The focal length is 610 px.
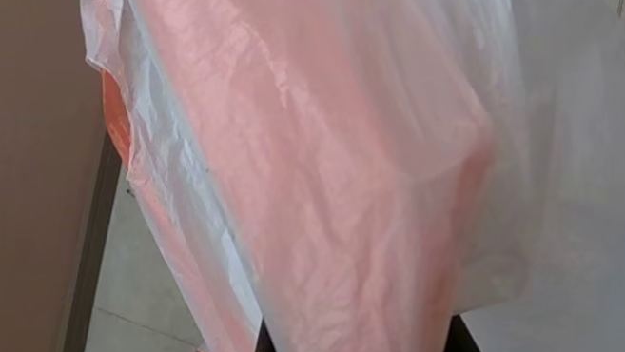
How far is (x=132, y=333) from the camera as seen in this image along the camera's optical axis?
814 mm

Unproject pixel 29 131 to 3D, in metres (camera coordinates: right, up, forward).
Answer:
(-0.358, 0.056, 0.762)

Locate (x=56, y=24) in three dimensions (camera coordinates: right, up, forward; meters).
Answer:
(-0.326, 0.192, 0.775)

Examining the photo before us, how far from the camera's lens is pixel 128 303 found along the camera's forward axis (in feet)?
2.718

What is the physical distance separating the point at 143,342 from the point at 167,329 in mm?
50

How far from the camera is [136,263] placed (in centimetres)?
83.4

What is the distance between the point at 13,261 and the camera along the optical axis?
76.3cm

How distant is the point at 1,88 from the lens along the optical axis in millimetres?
724

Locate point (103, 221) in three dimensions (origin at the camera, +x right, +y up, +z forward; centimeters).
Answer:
(-30.2, -6.5, 86.5)

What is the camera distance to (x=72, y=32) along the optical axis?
2.618ft

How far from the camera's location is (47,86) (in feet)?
2.533

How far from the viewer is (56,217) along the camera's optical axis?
806mm

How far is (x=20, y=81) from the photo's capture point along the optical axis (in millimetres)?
743
